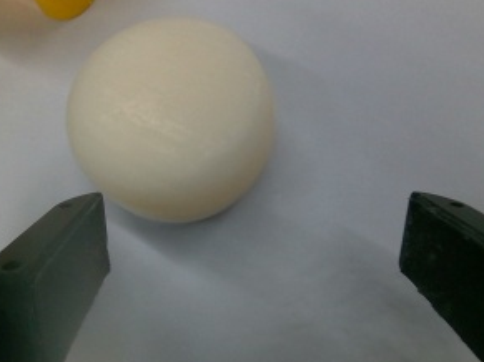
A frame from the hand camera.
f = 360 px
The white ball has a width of 6 cm.
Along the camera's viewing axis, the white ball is 11 cm out.
